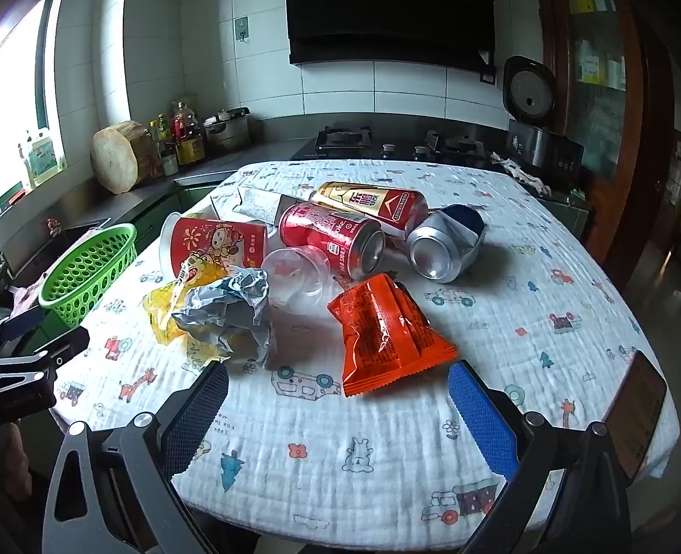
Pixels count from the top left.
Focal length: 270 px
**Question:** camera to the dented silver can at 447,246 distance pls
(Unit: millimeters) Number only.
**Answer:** 247

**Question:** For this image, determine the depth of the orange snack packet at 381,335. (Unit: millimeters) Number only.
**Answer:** 200

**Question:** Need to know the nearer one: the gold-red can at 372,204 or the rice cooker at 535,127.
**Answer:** gold-red can

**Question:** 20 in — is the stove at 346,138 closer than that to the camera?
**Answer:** no

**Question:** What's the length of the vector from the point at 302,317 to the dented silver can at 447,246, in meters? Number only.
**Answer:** 0.155

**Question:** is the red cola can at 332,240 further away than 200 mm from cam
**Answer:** yes

